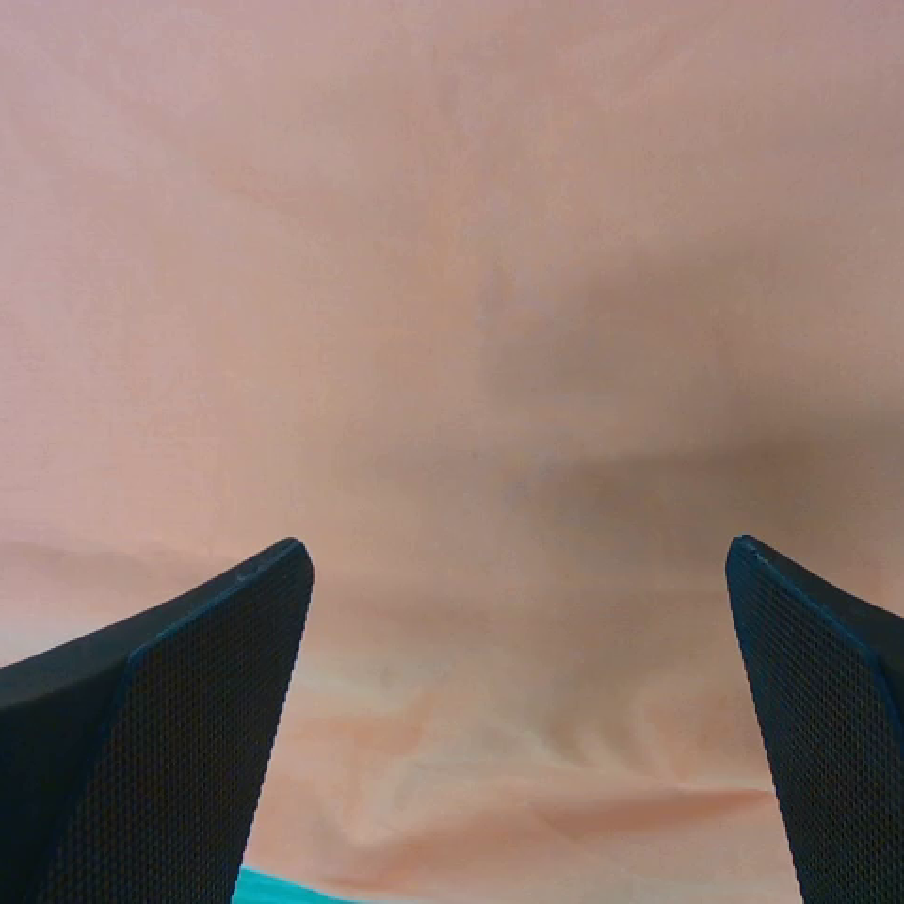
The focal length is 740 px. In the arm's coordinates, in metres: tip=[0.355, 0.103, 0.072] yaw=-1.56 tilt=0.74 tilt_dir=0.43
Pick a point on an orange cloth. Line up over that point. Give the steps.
Orange cloth: pixel (503, 283)
Going straight down, the gripper lands at: (596, 484)
Error right in the picture: about -0.025 m
Error up in the picture: about 0.054 m
Picture right, in the arm's axes = (cos(yaw), sin(yaw)) = (cos(-1.56), sin(-1.56)) = (0.011, -1.000)
Picture up, in the arm's axes = (-sin(yaw), cos(yaw)) = (1.000, 0.011)
Move = error right * picture right + error up * picture up = -0.025 * (0.011, -1.000) + 0.054 * (1.000, 0.011) = (0.054, 0.026) m
New position = tip + move = (0.355, 0.103) + (0.054, 0.026) = (0.409, 0.129) m
Length of the move = sqrt(0.054^2 + 0.026^2) = 0.060 m
Lined up before moving (within 0.02 m)? 0.060 >= 0.02, so no
